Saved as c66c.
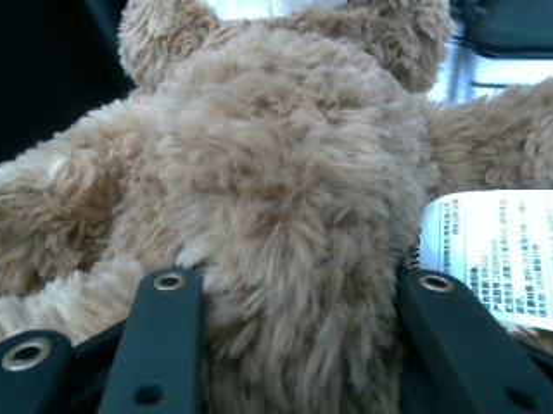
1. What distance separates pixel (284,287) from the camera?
roughly 0.068 m
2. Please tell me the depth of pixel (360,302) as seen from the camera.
roughly 0.071 m
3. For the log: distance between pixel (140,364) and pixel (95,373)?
roughly 0.017 m
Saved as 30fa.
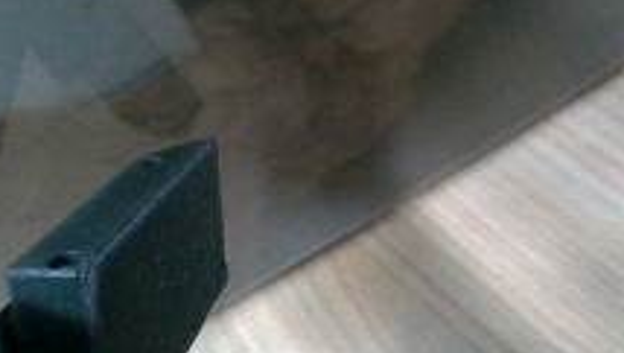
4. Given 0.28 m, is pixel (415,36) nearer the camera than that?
yes
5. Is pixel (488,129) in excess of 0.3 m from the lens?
no
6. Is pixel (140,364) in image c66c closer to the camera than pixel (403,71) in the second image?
yes
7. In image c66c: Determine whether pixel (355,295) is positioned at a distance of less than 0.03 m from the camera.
no
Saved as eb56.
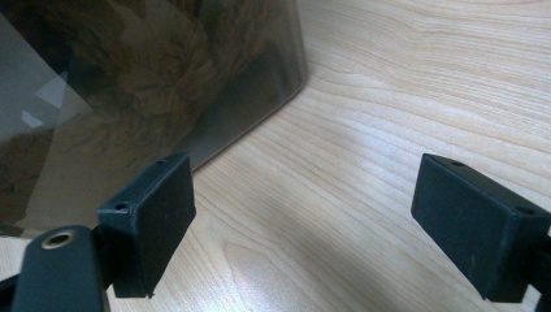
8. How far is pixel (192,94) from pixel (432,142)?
roughly 0.124 m
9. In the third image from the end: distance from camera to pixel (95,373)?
roughly 0.062 m
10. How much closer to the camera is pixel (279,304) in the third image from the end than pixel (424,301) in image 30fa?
0.075 m
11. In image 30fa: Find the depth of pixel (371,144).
roughly 0.135 m
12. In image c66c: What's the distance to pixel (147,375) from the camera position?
roughly 0.049 m
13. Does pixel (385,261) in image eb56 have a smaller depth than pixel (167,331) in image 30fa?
no
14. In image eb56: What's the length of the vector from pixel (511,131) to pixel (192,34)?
roughly 0.155 m
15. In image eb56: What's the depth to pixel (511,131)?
roughly 0.132 m
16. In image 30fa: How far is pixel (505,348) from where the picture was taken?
roughly 0.130 m
